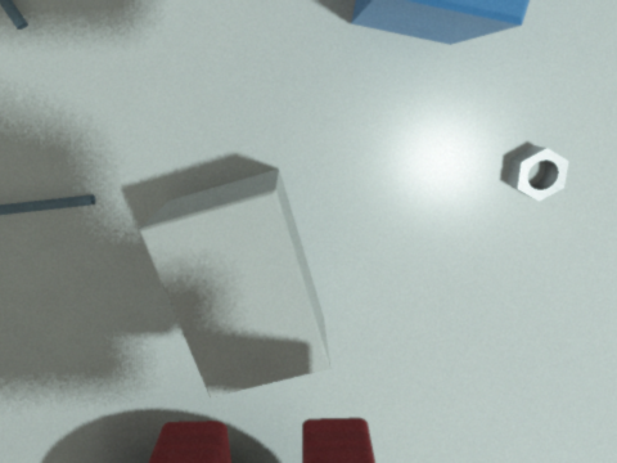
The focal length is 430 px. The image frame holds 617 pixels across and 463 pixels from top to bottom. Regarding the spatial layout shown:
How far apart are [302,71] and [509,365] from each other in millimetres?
118

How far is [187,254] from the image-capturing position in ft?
0.336

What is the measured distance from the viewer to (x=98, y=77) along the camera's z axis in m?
0.115

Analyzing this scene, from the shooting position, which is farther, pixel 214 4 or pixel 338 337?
pixel 338 337

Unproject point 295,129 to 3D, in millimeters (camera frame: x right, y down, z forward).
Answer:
(-4, -29, 122)

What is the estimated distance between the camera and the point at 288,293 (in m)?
0.107

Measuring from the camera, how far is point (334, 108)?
12.1 cm

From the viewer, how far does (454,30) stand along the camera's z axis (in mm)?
96

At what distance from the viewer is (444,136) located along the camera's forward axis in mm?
124

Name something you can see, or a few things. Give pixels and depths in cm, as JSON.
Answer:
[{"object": "nut", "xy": [549, 178], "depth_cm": 12.6}, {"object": "block", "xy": [239, 283], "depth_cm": 10.5}]

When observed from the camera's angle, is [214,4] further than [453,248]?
No

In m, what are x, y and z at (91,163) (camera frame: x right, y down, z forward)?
(-0.063, -0.020, 0.123)

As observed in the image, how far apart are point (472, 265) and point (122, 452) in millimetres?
141

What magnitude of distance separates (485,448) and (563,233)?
0.084 meters

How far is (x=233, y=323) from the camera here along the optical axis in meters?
0.109

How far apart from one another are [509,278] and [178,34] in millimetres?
122

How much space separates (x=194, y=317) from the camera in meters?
0.108
